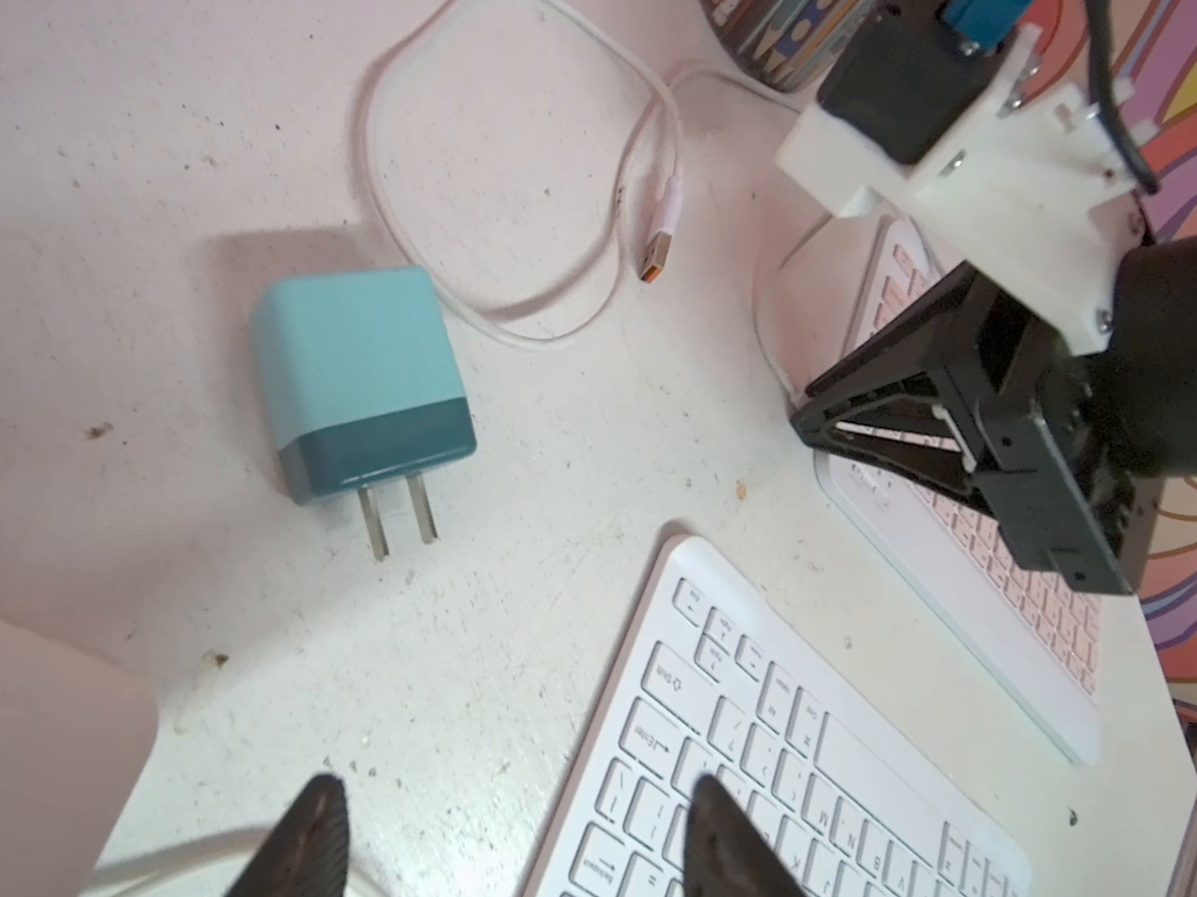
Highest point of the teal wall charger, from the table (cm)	3
